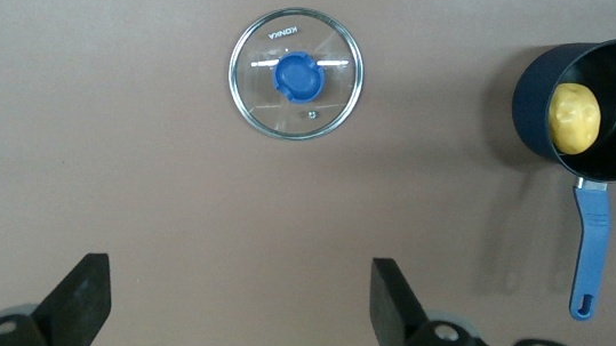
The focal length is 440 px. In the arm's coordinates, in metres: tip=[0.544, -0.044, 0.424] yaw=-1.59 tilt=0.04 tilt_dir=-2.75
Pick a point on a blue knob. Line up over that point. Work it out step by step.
Blue knob: at (300, 77)
Where the gripper would land: (256, 122)
Offset right in the image ~ 0.054 m
Offset up in the image ~ 0.061 m
Image right, in the arm's axes = (cos(yaw), sin(yaw)) = (cos(-1.59), sin(-1.59)) = (-0.019, -1.000)
Image up, in the arm's axes = (-sin(yaw), cos(yaw)) = (1.000, -0.019)
Move = offset right * image right + offset up * image up = 0.054 * (-0.019, -1.000) + 0.061 * (1.000, -0.019) = (0.060, -0.055) m
Goal = tip + move = (0.544, -0.044) + (0.060, -0.055) = (0.604, -0.099) m
Length of the move = sqrt(0.060**2 + (-0.055)**2) = 0.081 m
Lined up before the move (within 0.02 m)? 0.081 >= 0.02, so no
